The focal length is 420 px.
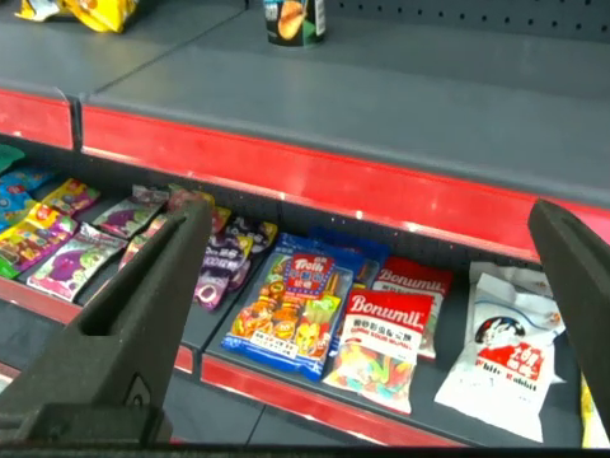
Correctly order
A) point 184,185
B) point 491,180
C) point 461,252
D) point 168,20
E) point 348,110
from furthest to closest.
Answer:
point 184,185 → point 461,252 → point 168,20 → point 348,110 → point 491,180

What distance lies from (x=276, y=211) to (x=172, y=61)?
42.3 cm

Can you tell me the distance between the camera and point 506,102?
0.328 metres

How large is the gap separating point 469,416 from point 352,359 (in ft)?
0.565

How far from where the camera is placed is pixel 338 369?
0.588m

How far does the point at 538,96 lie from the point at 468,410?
16.16 inches

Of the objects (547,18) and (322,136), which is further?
(547,18)

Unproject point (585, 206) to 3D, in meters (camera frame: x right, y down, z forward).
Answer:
(0.166, -0.013, 0.234)

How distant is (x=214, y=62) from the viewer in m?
0.415

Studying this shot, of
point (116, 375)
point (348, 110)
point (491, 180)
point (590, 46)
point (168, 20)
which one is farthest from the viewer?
point (168, 20)

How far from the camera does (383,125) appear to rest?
0.992 feet

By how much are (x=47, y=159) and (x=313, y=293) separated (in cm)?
75.0

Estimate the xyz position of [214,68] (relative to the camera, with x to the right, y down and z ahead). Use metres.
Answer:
(-0.085, -0.153, 0.406)

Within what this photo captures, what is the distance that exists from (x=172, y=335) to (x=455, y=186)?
0.205 m

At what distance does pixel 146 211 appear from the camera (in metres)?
0.899

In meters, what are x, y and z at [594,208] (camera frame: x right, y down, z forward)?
(0.170, -0.012, 0.232)

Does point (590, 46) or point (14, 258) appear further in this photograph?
point (14, 258)

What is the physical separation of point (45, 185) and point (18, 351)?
0.464 metres

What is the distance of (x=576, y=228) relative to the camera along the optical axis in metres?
0.104

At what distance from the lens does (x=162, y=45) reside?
1.531 feet

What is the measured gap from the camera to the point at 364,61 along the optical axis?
403 mm

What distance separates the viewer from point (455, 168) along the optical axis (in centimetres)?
25.6

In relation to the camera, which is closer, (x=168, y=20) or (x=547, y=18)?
(x=547, y=18)
